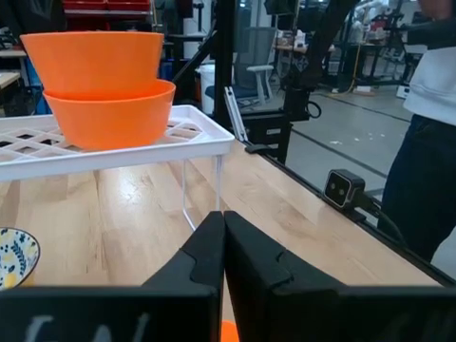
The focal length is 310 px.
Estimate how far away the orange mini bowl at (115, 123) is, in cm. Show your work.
True size ≈ 9.3 cm
Edge pixels: (58, 121), (169, 111)
Size in the image = √((169 - 58)² + (121 - 111)²) = 111 px
Depth = focal length · true size / size in the image = 310 · 9.3 / 111 = 26.0 cm
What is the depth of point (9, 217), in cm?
42.6
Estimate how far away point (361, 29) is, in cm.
377.7
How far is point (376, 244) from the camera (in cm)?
38.0
